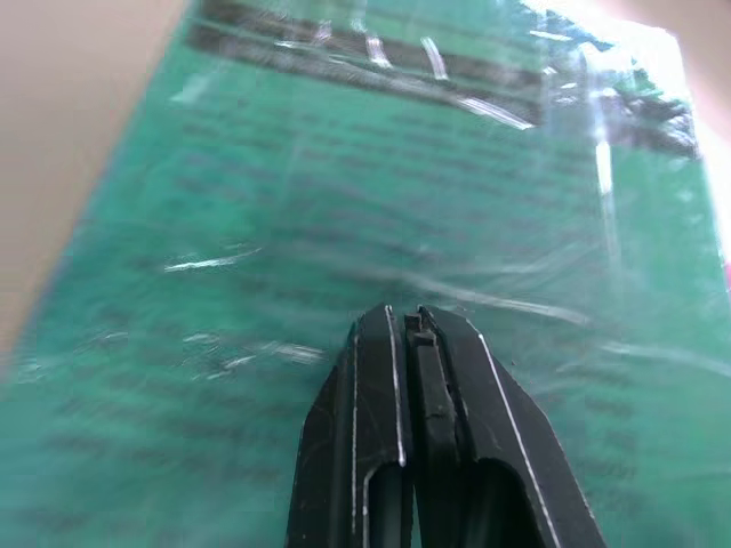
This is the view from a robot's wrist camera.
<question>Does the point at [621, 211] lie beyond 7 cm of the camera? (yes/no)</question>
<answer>Yes.</answer>
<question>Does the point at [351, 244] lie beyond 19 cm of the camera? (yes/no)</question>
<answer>No.</answer>
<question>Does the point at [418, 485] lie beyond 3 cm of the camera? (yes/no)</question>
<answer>Yes.</answer>
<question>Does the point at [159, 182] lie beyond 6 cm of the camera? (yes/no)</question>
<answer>Yes.</answer>
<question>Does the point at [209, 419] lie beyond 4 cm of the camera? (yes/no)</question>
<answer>Yes.</answer>
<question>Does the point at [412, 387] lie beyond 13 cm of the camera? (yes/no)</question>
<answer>No.</answer>
